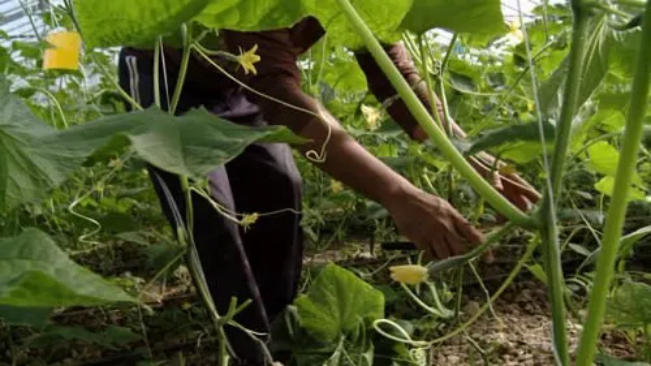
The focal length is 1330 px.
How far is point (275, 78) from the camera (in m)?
2.28
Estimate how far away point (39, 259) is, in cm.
138.9
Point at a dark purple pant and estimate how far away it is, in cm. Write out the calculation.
Pixel: (236, 190)
Edges: (150, 55), (262, 362)
Size in pixels = √((262 - 150)² + (362 - 55)²) = 327 px
Physical size ≈ 70.3 cm
Depth = focal length · physical size / size in pixels = 1330 · 70.3 / 327 = 285.9 cm
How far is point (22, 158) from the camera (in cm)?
150.7
